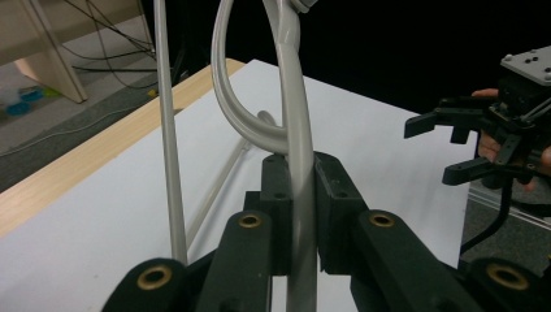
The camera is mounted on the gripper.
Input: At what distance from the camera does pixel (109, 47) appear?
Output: 196.1 centimetres
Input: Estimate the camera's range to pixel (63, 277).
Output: 31.7 centimetres
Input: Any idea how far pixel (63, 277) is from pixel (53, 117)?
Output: 148.8 centimetres
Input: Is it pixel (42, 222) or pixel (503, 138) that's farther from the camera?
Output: Pixel (42, 222)
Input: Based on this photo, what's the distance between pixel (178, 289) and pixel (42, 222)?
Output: 42.1 centimetres
